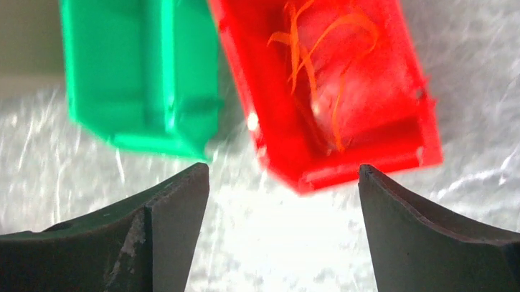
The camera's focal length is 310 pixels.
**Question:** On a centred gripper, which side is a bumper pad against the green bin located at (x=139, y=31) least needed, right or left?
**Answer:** right

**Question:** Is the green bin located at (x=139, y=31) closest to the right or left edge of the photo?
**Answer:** left

